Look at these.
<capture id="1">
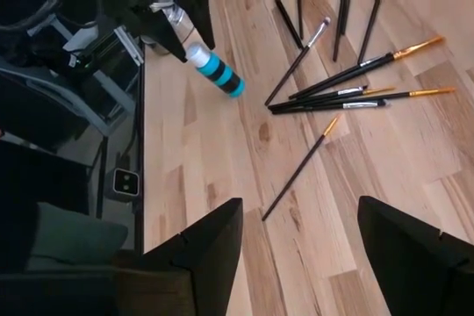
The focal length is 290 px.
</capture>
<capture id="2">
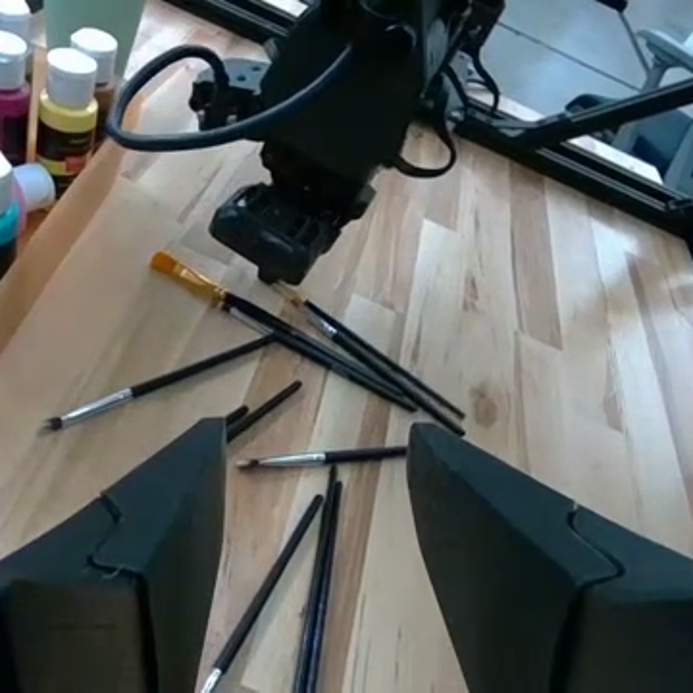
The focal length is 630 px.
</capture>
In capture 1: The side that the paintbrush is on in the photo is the right.
